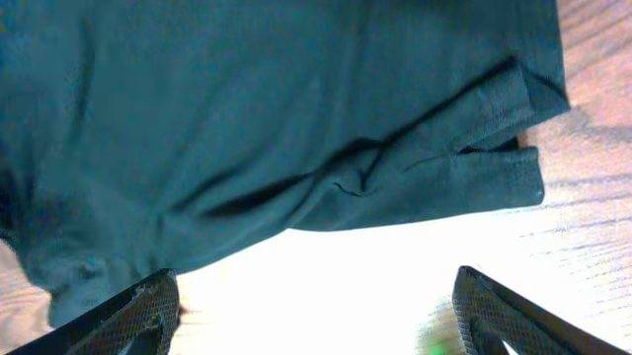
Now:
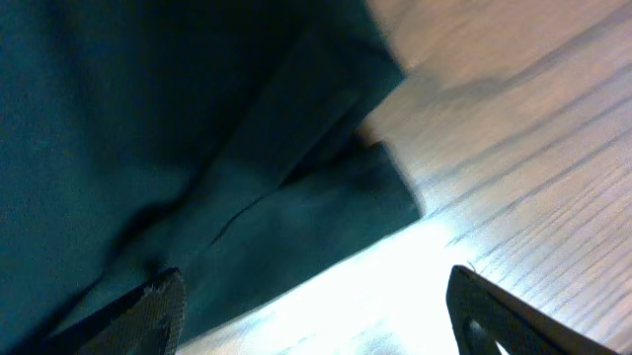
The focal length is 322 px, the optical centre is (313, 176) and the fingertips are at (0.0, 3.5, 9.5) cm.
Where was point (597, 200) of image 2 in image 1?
out of view
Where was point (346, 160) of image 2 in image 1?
[504, 151]
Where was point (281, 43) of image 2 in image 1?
[491, 66]
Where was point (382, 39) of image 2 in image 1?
[562, 81]
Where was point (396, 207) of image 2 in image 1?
[527, 191]
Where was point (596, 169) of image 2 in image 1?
out of view
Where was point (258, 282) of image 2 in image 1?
[414, 206]
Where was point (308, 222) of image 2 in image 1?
[464, 180]
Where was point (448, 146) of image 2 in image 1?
[577, 165]
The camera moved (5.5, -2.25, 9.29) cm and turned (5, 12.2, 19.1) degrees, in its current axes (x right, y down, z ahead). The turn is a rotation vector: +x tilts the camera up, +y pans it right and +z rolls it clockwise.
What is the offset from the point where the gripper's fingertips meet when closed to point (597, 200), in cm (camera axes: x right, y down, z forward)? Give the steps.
Match in image 1: out of view, so can't triangulate
Depth ≈ 15.4 cm
Right of the camera ≈ 13.8 cm
Down from the camera ≈ 1.2 cm
Offset = (right, down, depth) - fingertips = (13.8, 1.2, 15.4) - (0.0, 3.5, 9.5) = (13.8, -2.3, 5.9) cm
Would closing now pinch that exact spot? no
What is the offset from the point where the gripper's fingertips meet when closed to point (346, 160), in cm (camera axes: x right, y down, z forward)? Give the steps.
Match in image 1: (504, 151)
Lens distortion: small
With the camera's turn undone = (504, 151) rotated by (-5, -12.2, -19.1) degrees = (408, 135)
Shift in x = 408 - 346 = 62 px
Pixels from centre = 408 - 313 = 95 px
Depth = (focal length * move right - pixels from centre * move ahead) / shift = (322 * 5.5 - 95 * 9.29) / 62 = (1771 - 882.55) / 62 = 888.45 / 62 = 14.3 cm
Right of the camera = (x - centre x) * depth / focal length = (346 - 313) * 14.3 / 322 = 1.5 cm
Down from the camera = (y - centre y) * depth / focal length = (160 - 176) * 14.3 / 322 = -0.7 cm
Offset = (right, down, depth) - fingertips = (1.5, -0.7, 14.3) - (0.0, 3.5, 9.5) = (1.5, -4.2, 4.8) cm
Would closing now pinch that exact spot? no
